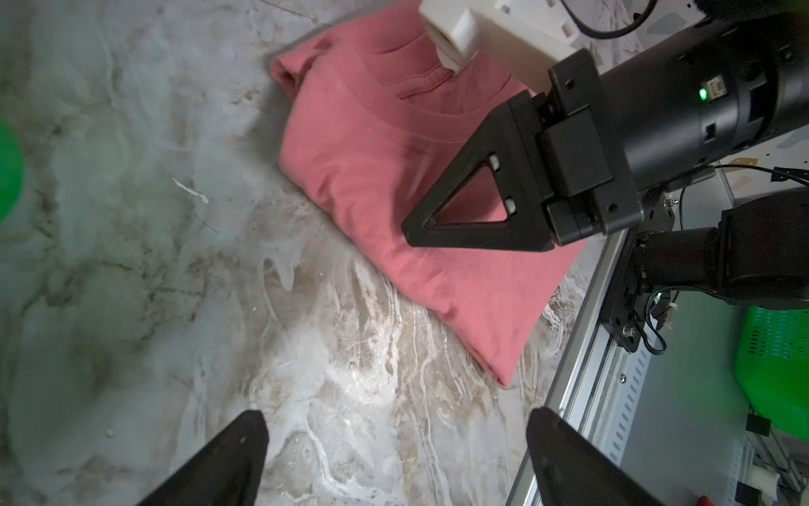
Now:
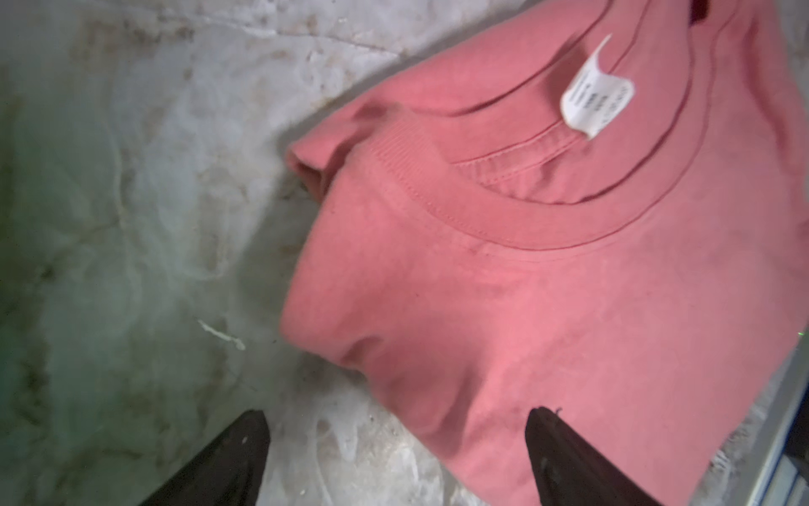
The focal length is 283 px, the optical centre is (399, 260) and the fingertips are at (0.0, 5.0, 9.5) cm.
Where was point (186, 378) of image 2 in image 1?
[164, 217]
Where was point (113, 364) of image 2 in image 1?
[108, 201]
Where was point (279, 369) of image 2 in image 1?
[234, 219]
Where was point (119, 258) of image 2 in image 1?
[111, 127]
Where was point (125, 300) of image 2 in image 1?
[117, 157]
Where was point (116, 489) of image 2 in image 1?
[112, 291]
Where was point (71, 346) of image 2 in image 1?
[75, 184]
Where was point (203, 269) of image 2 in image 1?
[175, 143]
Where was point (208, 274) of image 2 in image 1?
[179, 147]
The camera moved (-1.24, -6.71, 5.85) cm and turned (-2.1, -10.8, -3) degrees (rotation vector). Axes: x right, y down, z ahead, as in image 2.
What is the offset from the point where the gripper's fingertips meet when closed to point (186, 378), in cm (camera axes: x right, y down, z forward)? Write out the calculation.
In image 1: (164, 217)
Lens distortion: small
Without the rotation = (164, 217) rotated by (2.1, 10.8, 3) degrees = (244, 203)
Parallax in y = 203 - 378 = -175 px
Pixels from centre = 203 - 260 = -57 px
Depth = (focal length × move down - pixels from centre × move ahead) / parallax = (283 × (-6.71) - (-57) × 5.85) / (-175) = (-1898.93 - (-333.45)) / (-175) = -1565.48 / (-175) = 8.9 cm
Right of the camera ≈ -6.7 cm
Down from the camera ≈ 3.5 cm
From the fingertips = (right, down, depth) - fingertips = (-6.7, 3.5, 8.9) - (0.0, 5.0, 9.5) = (-6.7, -1.5, -0.6) cm
Between the fingers? no
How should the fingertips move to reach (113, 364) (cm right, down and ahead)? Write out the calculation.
In image 1: (108, 201)
Lens distortion: small
Without the rotation = (108, 201) rotated by (2.1, 10.8, 3) degrees = (202, 188)
Parallax in y = 188 - 364 = -176 px
Pixels from centre = 188 - 260 = -72 px
Depth = (focal length × move down - pixels from centre × move ahead) / parallax = (283 × (-6.71) - (-72) × 5.85) / (-176) = (-1898.93 - (-421.2)) / (-176) = -1477.73 / (-176) = 8.4 cm
Right of the camera ≈ -8.6 cm
Down from the camera ≈ 2.9 cm
From the fingertips = (right, down, depth) - fingertips = (-8.6, 2.9, 8.4) - (0.0, 5.0, 9.5) = (-8.6, -2.1, -1.1) cm
Between the fingers? no
